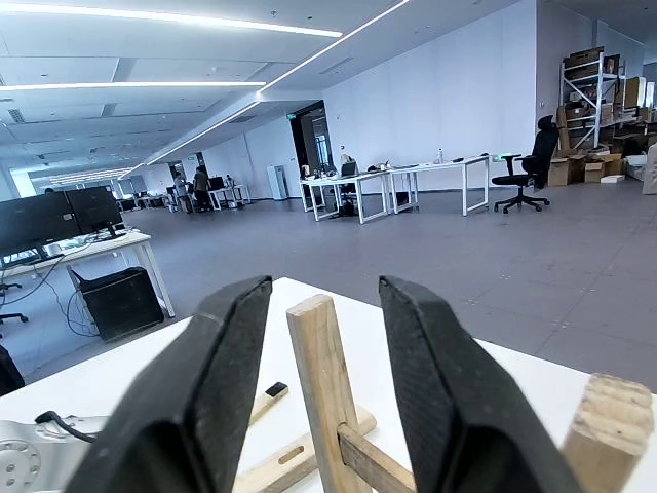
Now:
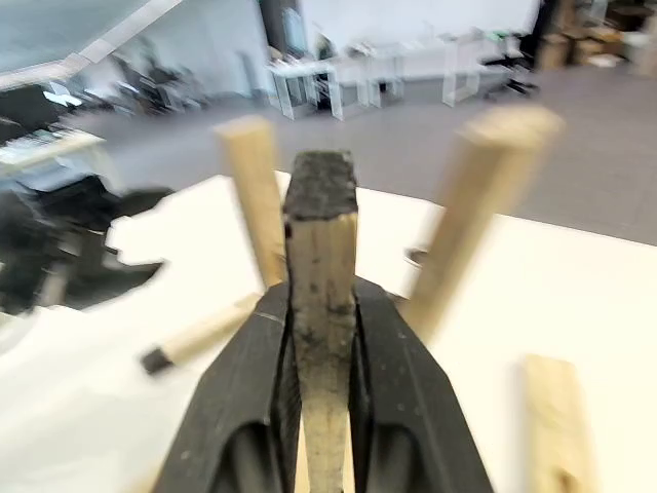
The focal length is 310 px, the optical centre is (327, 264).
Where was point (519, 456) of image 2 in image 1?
out of view
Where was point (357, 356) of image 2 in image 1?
on the gripper
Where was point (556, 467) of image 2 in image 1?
out of view
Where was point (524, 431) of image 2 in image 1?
out of view
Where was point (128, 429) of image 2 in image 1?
out of view
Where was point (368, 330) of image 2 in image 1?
on the gripper
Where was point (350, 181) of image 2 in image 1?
moved
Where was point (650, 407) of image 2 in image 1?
out of view
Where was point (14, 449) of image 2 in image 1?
out of view
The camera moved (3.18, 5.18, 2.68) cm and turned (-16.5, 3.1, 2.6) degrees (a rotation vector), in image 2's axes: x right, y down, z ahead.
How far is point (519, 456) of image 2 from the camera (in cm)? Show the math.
Same point in image 1: out of view, so can't triangulate
Depth ~ 21.8 cm
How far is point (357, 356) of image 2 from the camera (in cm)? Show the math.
Same point in image 1: it moves with the camera, so can't triangulate
Depth ~ 6.5 cm
